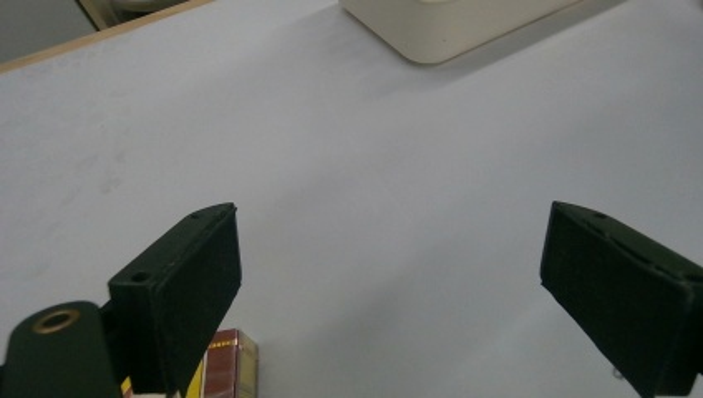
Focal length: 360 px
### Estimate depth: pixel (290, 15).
approximately 0.303 m

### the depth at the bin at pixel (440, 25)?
approximately 0.211 m

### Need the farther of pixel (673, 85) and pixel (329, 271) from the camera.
pixel (673, 85)

